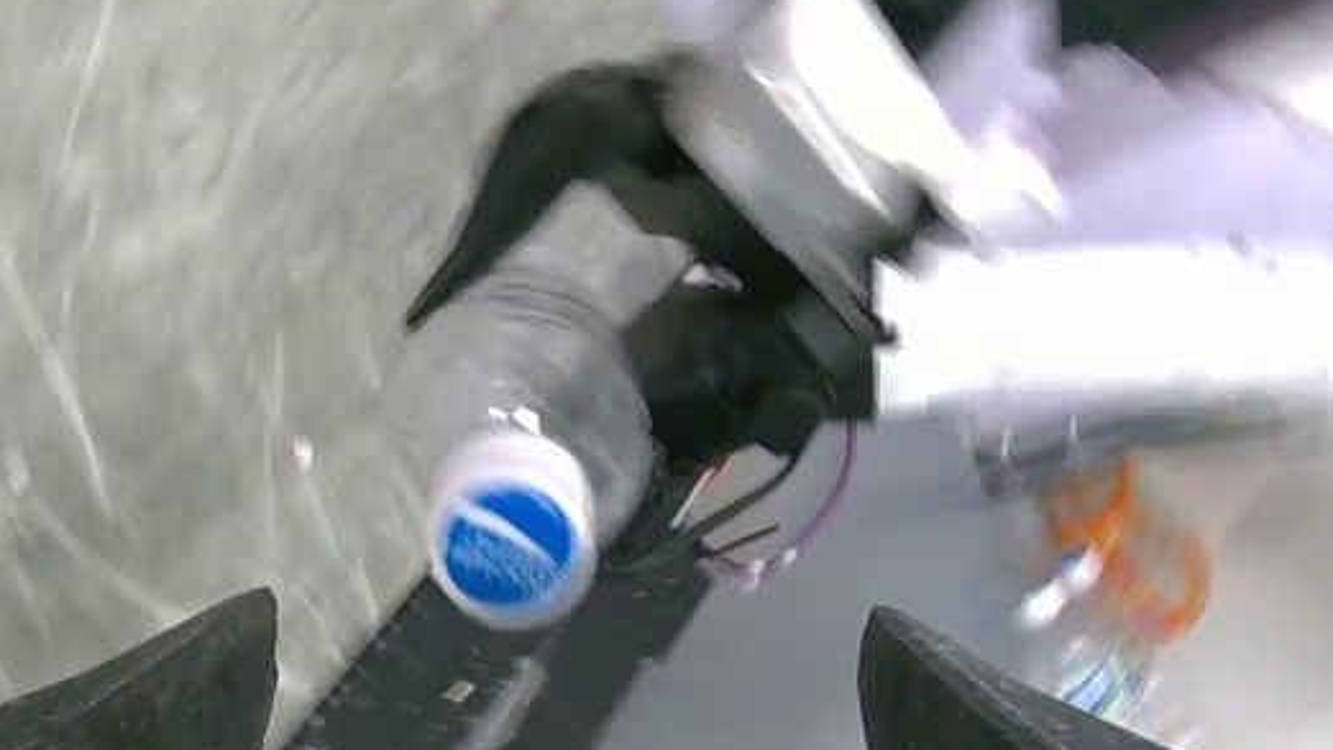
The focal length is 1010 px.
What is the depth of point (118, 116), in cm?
39.9
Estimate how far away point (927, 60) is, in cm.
28.7
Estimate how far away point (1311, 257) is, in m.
0.398
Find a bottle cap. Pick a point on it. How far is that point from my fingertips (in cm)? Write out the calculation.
Where the fingertips would meet: pixel (568, 622), depth: about 14.9 cm
Bottle cap: pixel (512, 508), depth: about 17.9 cm
Ahead = object depth - fingertip depth = 17.9 - 14.9 = 3.0 cm
Right of the fingertips: about -1.1 cm
Down from the fingertips: about -1.7 cm
Total distance = sqrt(ahead^2 + right^2 + down^2) = sqrt(3.0^2 + (-1.1)^2 + (-1.7)^2) = 3.6 cm
